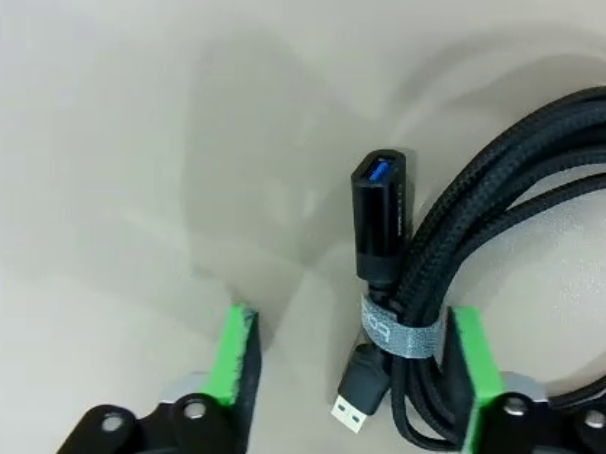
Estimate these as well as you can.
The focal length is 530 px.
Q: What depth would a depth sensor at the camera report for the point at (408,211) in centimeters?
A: 14.0 cm
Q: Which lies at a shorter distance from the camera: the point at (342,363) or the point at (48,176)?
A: The point at (48,176)
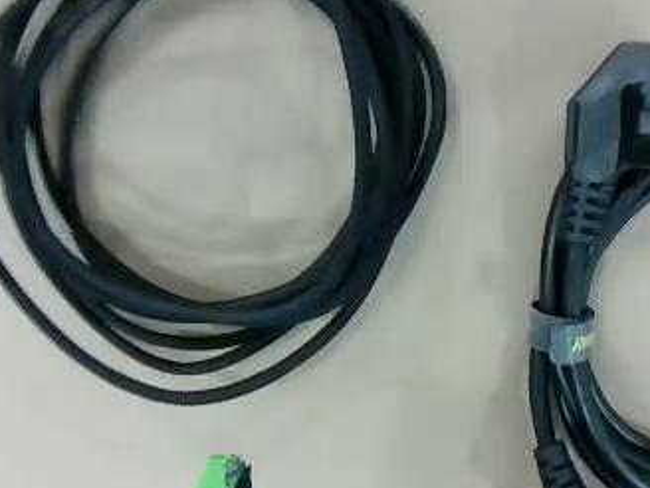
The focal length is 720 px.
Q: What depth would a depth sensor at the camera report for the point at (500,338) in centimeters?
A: 22.1 cm
